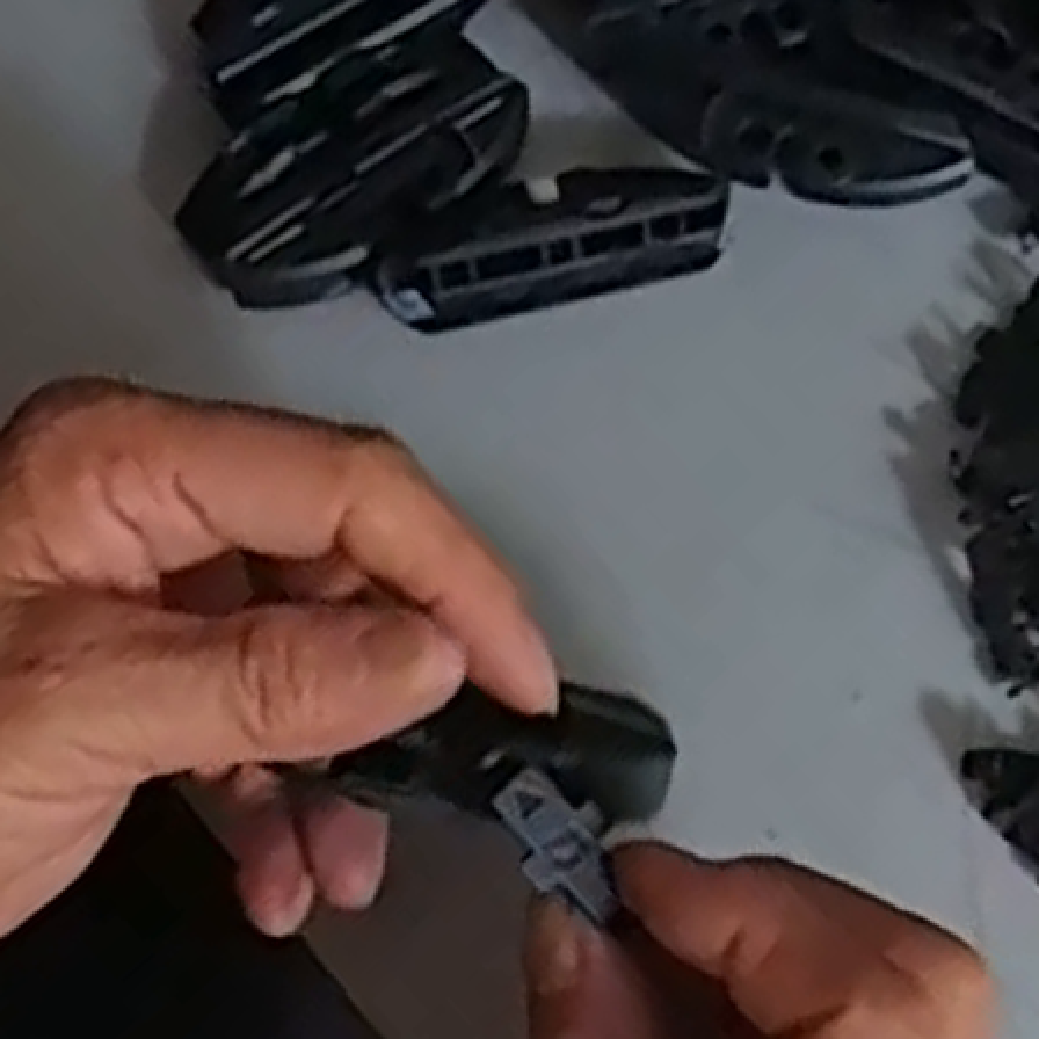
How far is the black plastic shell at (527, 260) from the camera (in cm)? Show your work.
Edge pixels: (368, 281), (729, 199)
True span ≈ 7.5 cm
Span in the image = √((729 - 368)² + (281 - 199)²) = 370 px
Focal length ≈ 1800 px
Distance = focal length × true span / span in the image = 1800 × 7.5 / 370 = 36.5 cm
